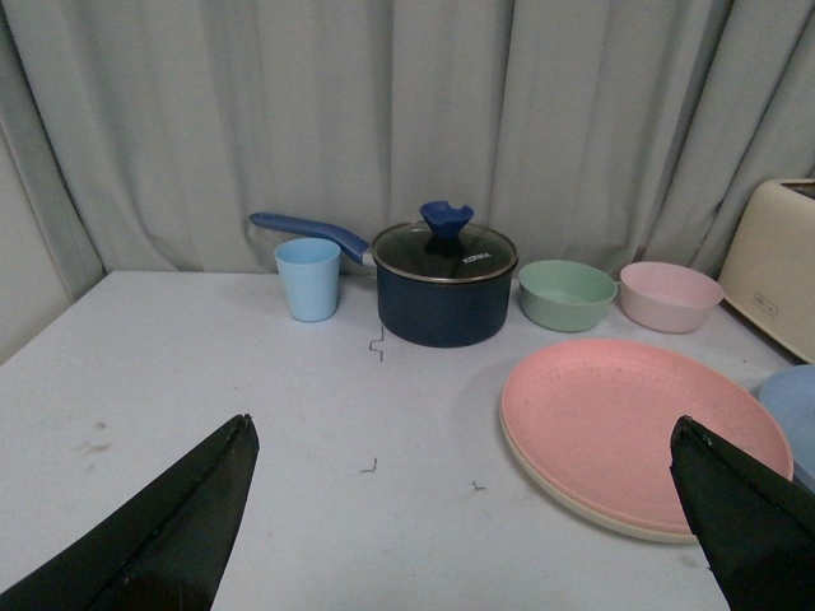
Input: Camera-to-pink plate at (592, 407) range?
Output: roughly 48.0 cm
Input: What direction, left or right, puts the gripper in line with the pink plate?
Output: right
